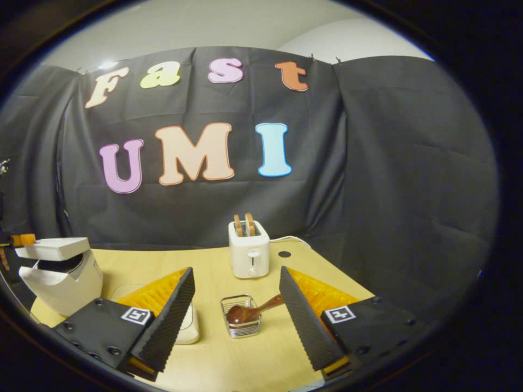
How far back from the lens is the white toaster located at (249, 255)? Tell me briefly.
It's roughly 50.6 centimetres from the lens.
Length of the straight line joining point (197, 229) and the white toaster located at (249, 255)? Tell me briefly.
40.8 centimetres or so.
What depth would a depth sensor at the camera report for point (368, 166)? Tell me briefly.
The depth is 83.9 centimetres.
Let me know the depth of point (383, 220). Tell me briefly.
Somewhere near 74.9 centimetres.
